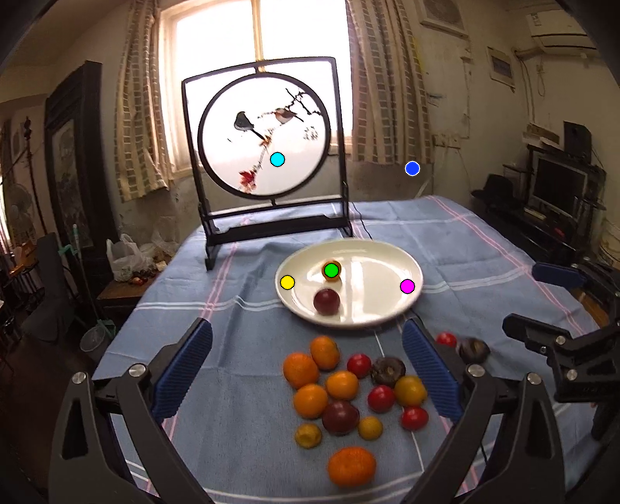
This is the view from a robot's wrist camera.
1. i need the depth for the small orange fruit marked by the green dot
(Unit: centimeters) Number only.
42.2
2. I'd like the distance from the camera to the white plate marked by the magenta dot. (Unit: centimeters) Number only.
38.3
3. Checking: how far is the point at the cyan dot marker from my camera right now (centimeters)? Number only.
50.2
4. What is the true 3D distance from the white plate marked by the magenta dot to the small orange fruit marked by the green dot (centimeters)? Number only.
13.8
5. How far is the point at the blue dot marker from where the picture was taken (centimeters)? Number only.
116.5
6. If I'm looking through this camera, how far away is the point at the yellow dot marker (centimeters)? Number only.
42.2
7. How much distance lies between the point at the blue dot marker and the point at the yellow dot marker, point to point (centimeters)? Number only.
110.1
